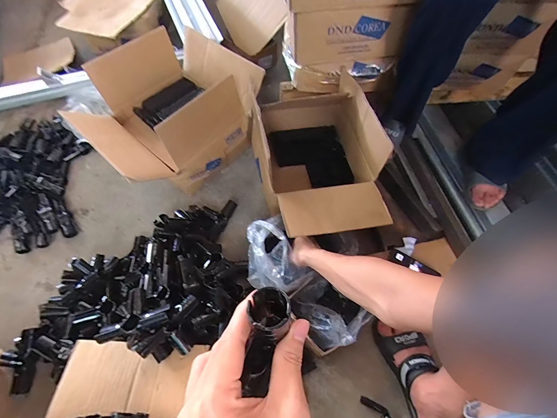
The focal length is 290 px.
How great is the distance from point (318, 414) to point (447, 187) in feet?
2.387

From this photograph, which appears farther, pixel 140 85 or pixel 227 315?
pixel 140 85

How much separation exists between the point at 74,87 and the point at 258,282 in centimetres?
86.6

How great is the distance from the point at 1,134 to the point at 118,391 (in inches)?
38.99

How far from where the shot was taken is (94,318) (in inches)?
24.22

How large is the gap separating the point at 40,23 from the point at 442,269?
191.8 cm

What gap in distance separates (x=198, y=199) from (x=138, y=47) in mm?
472

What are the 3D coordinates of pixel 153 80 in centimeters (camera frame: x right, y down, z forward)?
(-39.8, -40.8, 91.1)

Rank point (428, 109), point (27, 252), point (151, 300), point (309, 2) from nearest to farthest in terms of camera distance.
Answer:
point (151, 300)
point (309, 2)
point (27, 252)
point (428, 109)

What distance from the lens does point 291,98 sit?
2.970 ft

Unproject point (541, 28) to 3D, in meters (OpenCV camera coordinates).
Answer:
(0.606, -0.415, 0.659)

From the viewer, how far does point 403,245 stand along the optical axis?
2.657 ft

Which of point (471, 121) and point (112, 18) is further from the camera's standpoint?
point (112, 18)

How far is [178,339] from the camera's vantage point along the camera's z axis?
538 millimetres

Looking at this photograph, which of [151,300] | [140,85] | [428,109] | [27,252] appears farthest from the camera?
[428,109]

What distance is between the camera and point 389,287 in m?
0.420

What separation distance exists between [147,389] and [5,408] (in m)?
0.357

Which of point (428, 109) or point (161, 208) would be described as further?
point (428, 109)

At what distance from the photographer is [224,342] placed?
201mm

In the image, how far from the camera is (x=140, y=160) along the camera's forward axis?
72.3cm

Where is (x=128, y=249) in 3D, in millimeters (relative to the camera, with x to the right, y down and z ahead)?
(-404, 108, 769)

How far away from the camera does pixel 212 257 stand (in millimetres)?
699

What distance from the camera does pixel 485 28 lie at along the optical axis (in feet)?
2.160
